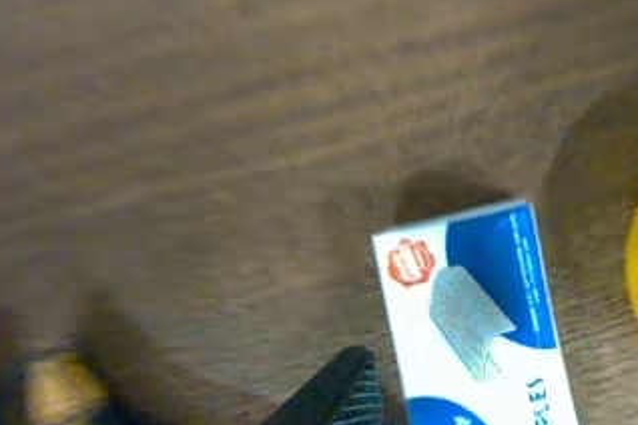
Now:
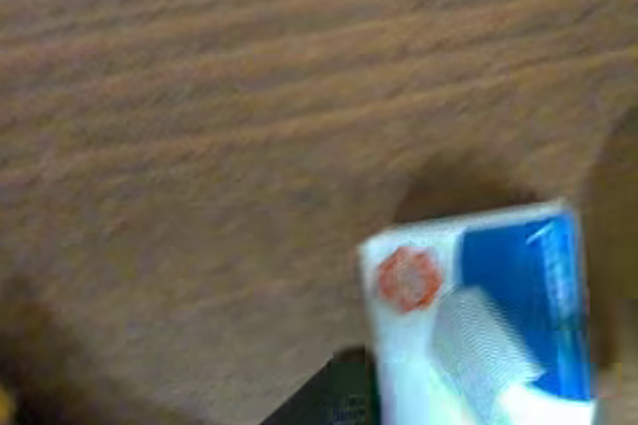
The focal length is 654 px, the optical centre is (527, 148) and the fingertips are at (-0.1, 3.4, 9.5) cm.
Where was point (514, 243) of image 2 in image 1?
[487, 230]
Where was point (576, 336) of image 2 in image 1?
[542, 299]
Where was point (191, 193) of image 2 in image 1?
[232, 212]
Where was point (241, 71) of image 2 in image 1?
[268, 114]
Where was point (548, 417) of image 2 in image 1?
[525, 360]
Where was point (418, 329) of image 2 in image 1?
[420, 300]
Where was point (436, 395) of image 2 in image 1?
[438, 349]
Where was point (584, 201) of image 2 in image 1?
[543, 196]
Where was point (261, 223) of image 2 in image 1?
[290, 231]
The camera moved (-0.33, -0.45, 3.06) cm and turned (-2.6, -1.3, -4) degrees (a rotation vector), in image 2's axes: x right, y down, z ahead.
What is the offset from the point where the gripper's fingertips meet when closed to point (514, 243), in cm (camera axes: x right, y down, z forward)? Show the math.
Same point in image 1: (487, 230)
Lens distortion: small
Corrected for the turn = (487, 230) rotated by (2.6, 1.3, 4) degrees = (497, 197)
Shift in y = 197 − 243 = -46 px
Pixels from centre = 197 − 148 = 49 px
Depth = (focal length × move down − pixels from centre × move ahead) ÷ shift = (654 × (-0.45) − 49 × 3.06) ÷ (-46) = (-294.3 − 149.94) ÷ (-46) = -444.24 ÷ (-46) = 9.7 cm
Right of the camera = (x − centre x) × depth ÷ focal length = (514 − 527) × 9.7 ÷ 654 = -0.2 cm
Down from the camera = (y − centre y) × depth ÷ focal length = (243 − 148) × 9.7 ÷ 654 = 1.4 cm
From the fingertips = (right, down, depth) − fingertips = (-0.2, 1.4, 9.7) − (-0.1, 3.4, 9.5) = (-0.1, -2.0, 0.2) cm
Between the fingers? maybe
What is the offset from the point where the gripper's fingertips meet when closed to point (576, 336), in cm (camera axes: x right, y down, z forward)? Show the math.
Same point in image 1: (542, 299)
Lens distortion: small
Corrected for the turn = (542, 299) rotated by (2.6, 1.3, 4) degrees = (547, 269)
Shift in y = 269 − 336 = -67 px
Pixels from centre = 269 − 148 = 121 px
Depth = (focal length × move down − pixels from centre × move ahead) ÷ shift = (654 × (-0.45) − 121 × 3.06) ÷ (-67) = (-294.3 − 370.26) ÷ (-67) = -664.56 ÷ (-67) = 9.9 cm
Right of the camera = (x − centre x) × depth ÷ focal length = (576 − 527) × 9.9 ÷ 654 = 0.7 cm
Down from the camera = (y − centre y) × depth ÷ focal length = (336 − 148) × 9.9 ÷ 654 = 2.8 cm
From the fingertips = (right, down, depth) − fingertips = (0.7, 2.8, 9.9) − (-0.1, 3.4, 9.5) = (0.8, -0.6, 0.4) cm
Between the fingers? maybe
